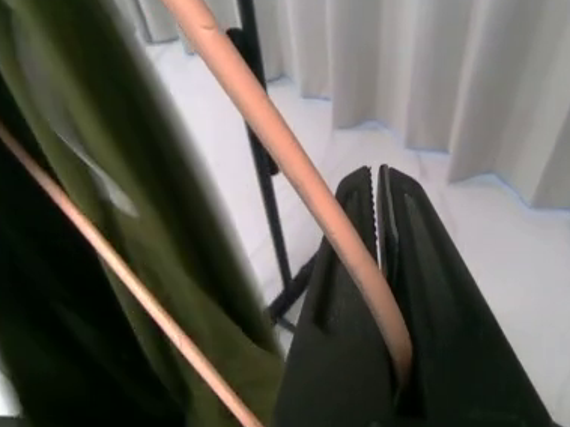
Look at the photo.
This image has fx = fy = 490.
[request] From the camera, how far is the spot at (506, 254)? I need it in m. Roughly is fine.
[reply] 1.20m
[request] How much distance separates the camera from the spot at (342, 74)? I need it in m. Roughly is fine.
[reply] 1.37m
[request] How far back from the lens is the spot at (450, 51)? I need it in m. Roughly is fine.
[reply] 1.15m
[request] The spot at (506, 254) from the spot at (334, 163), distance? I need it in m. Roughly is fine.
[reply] 0.55m
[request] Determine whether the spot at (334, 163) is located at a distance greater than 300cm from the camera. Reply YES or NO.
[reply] NO
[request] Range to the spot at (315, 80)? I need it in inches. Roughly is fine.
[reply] 61in
